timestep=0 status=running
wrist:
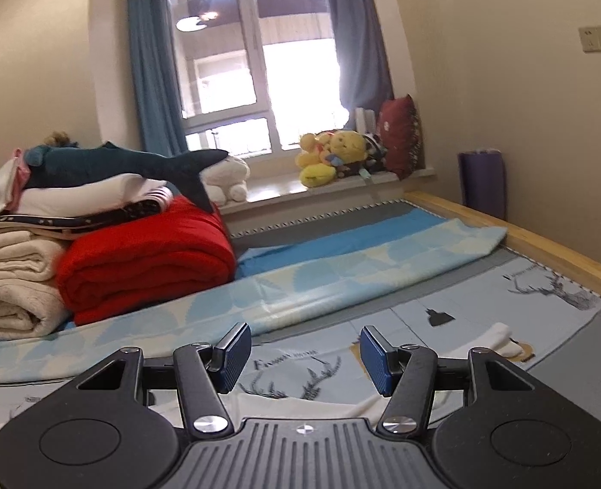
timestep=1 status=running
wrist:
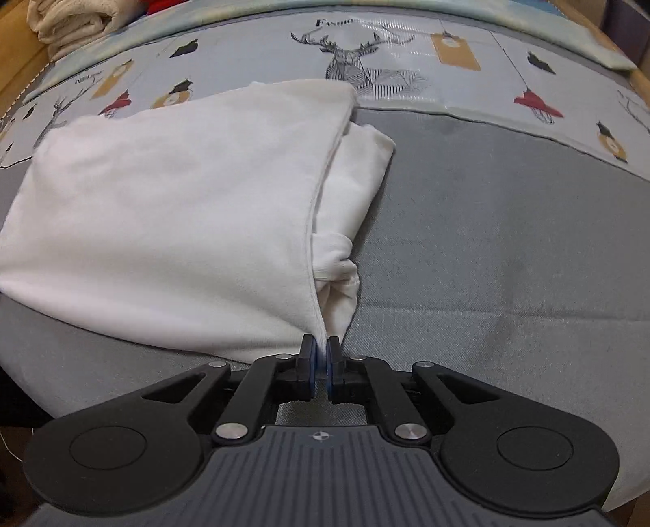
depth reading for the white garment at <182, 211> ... 0.203 m
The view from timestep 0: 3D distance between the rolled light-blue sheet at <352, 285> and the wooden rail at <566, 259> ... 0.557 m
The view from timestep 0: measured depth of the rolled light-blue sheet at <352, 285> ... 0.774 m
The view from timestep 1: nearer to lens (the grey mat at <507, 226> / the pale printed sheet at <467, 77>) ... the grey mat
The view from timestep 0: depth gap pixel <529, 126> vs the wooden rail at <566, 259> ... 0.330 m
